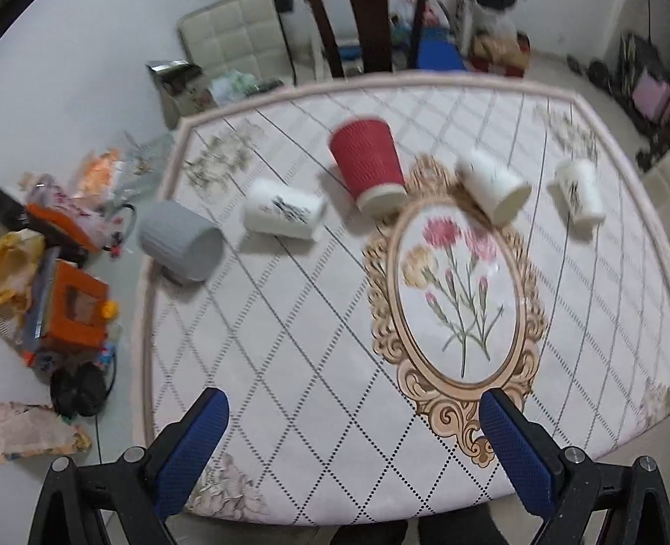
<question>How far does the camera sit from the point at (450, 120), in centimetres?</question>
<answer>45.2 centimetres</answer>
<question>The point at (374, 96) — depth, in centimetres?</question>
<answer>49.4 centimetres</answer>
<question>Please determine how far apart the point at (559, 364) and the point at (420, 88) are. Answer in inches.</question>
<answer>20.6 inches</answer>
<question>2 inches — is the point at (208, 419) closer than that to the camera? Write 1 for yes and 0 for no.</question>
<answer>0</answer>
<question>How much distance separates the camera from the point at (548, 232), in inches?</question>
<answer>13.9 inches</answer>
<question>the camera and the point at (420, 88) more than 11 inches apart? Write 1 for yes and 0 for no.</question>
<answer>1</answer>
